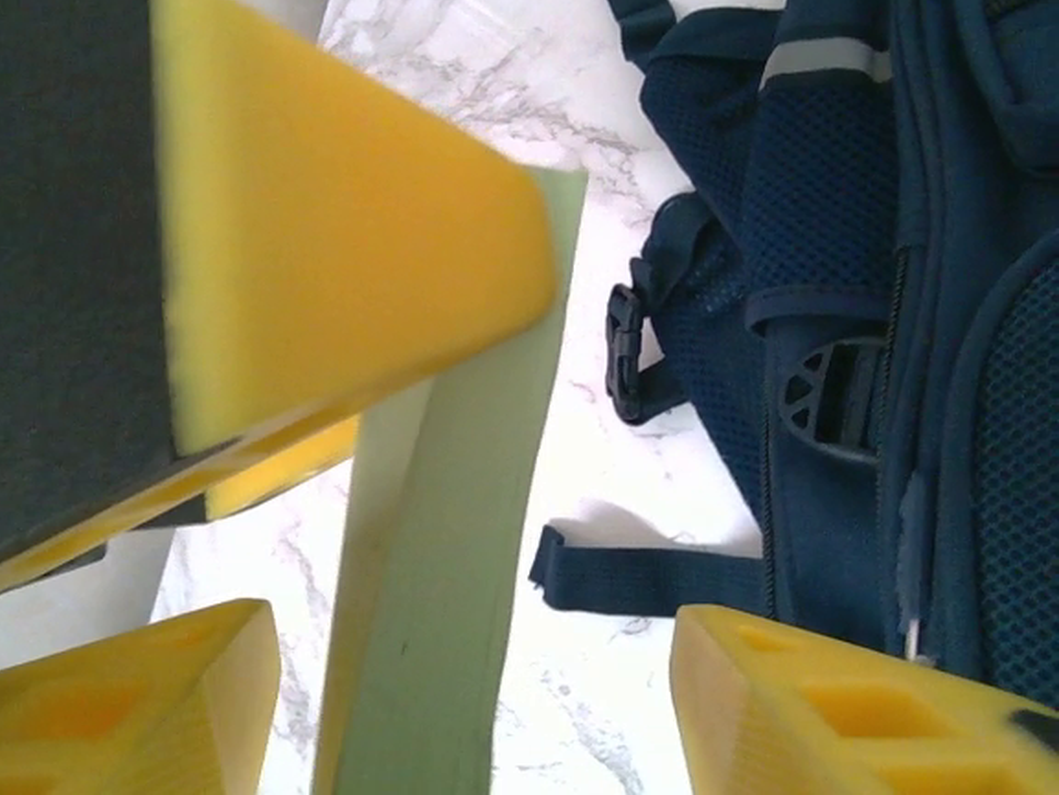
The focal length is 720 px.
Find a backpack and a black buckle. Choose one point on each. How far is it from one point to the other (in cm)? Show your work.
Backpack: at (848, 289), depth ≈ 17.1 cm
Black buckle: at (828, 403), depth ≈ 16.8 cm
Offset in the image plane ≈ 2.8 cm
Depth offset = 17.1 − 16.8 = 0.3 cm
Total distance = √(offset in the image plane² + depth offset²) = √(2.8² + 0.3²) = 2.8 cm
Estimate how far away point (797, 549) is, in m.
0.168
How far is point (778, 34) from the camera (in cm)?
20.5
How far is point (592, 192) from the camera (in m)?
0.336
